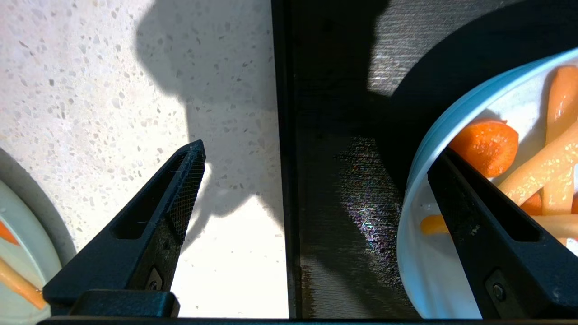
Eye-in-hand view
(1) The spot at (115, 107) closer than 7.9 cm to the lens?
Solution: No
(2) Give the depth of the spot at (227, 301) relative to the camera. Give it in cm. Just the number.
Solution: 20.3
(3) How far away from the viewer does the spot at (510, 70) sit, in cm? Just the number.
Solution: 11.4
